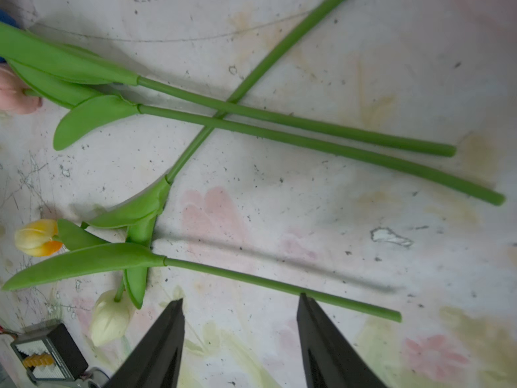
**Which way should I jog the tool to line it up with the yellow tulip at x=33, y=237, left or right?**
Left

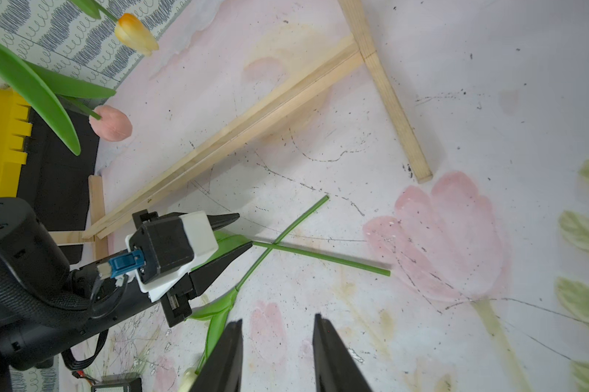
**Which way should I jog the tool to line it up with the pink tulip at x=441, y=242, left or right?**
Right

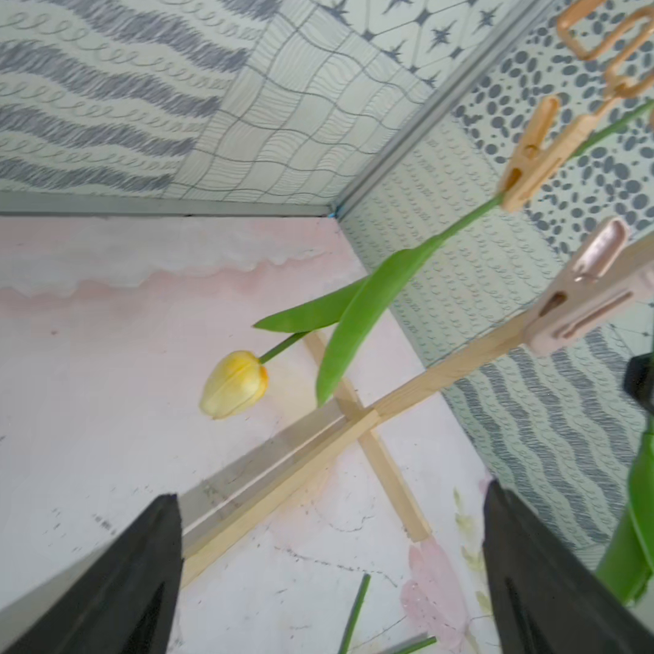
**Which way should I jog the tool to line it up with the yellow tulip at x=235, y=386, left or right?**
Left

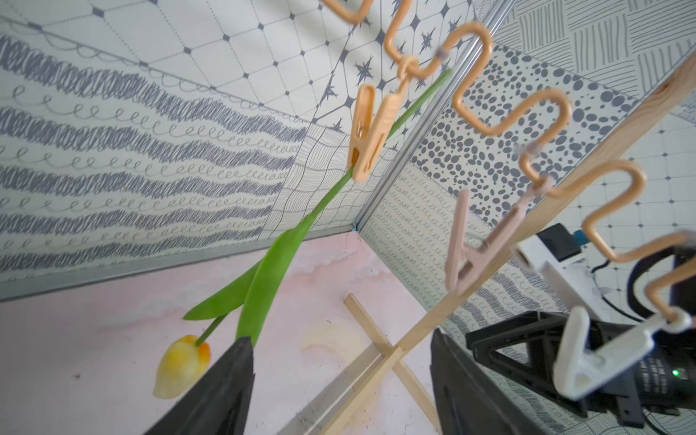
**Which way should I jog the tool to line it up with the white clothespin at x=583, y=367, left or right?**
Right

